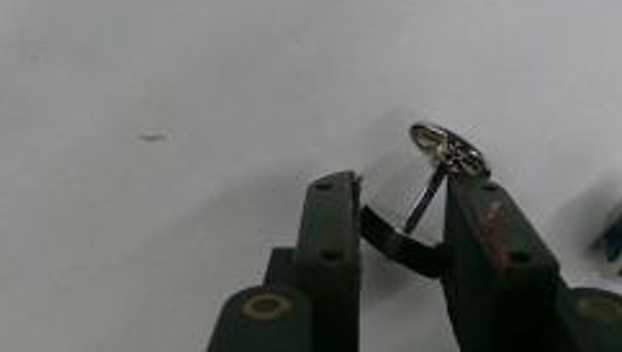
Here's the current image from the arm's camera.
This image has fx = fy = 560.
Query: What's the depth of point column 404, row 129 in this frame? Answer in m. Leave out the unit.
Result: 0.118
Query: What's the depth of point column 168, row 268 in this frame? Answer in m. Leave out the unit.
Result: 0.124
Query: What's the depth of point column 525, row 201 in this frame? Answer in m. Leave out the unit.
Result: 0.117
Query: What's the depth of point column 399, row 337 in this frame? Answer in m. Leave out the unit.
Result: 0.121
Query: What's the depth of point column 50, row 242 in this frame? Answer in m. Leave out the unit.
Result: 0.125
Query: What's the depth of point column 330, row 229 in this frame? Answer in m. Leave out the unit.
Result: 0.082
